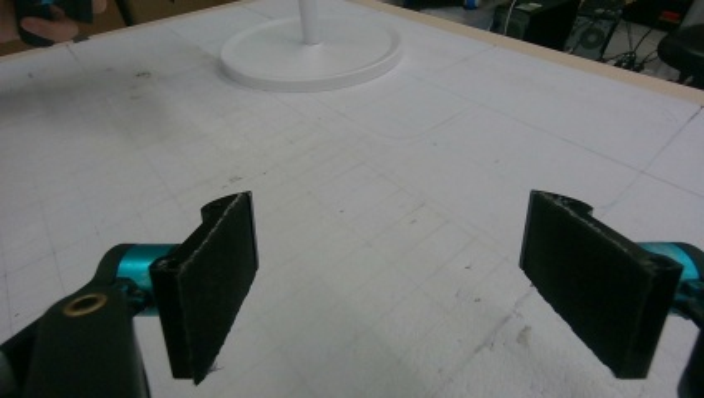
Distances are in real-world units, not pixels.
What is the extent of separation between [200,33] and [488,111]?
1.331 ft

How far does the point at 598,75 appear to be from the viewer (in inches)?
13.56

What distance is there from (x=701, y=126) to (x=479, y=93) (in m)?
0.168

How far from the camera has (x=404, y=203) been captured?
9.02 inches

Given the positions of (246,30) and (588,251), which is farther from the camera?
(246,30)

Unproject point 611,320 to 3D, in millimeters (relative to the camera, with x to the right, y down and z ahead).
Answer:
(52, 24, 71)

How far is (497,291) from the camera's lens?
0.181m

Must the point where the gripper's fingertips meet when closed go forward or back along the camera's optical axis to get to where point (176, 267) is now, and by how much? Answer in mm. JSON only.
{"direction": "back", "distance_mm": 47}

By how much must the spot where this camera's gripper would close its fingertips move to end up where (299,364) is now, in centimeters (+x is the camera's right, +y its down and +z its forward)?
(-3.1, 6.4, 4.5)

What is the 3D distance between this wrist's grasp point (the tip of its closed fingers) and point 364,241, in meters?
0.097

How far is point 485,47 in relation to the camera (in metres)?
0.411

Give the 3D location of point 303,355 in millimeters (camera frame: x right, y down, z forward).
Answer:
(-21, 70, 160)

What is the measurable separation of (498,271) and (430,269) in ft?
0.117

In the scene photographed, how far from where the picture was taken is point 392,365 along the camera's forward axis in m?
0.156

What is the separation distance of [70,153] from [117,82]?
0.137 m

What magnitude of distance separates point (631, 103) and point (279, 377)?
1.137ft

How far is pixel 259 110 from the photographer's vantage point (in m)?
0.325

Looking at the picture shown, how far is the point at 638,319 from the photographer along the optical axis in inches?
2.54

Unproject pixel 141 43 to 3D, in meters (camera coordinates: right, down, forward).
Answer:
(-0.275, -0.207, 0.472)

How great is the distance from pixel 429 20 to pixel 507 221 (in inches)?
14.81

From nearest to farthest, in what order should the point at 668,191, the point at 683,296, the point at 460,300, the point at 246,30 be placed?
the point at 683,296, the point at 460,300, the point at 668,191, the point at 246,30

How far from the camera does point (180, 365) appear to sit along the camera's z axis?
67mm

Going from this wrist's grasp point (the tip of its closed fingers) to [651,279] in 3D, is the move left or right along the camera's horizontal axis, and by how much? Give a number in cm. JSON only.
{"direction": "right", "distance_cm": 4.3}

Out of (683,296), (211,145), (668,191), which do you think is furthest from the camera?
(211,145)

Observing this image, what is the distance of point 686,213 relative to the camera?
215 millimetres

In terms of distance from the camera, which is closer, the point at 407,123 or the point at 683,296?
the point at 683,296

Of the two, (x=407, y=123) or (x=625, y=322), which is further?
(x=407, y=123)
